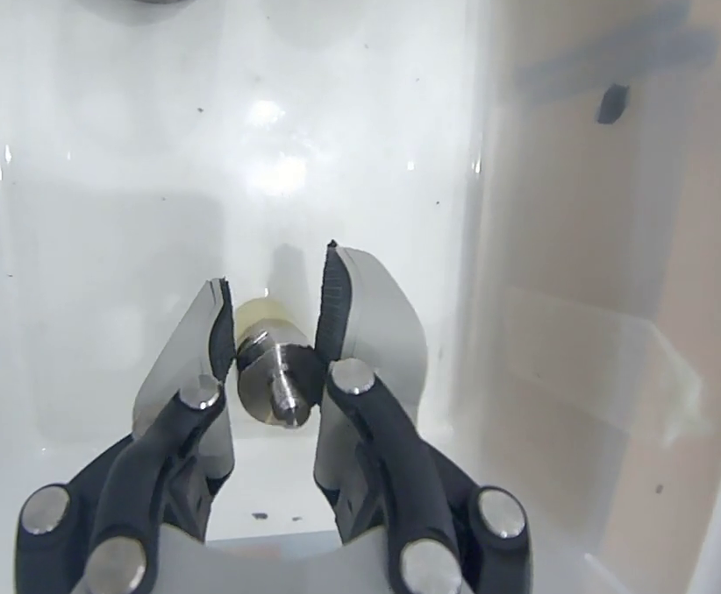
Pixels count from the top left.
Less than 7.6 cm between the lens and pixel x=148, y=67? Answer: nope
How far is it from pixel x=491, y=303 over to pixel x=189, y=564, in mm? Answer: approx. 143 mm
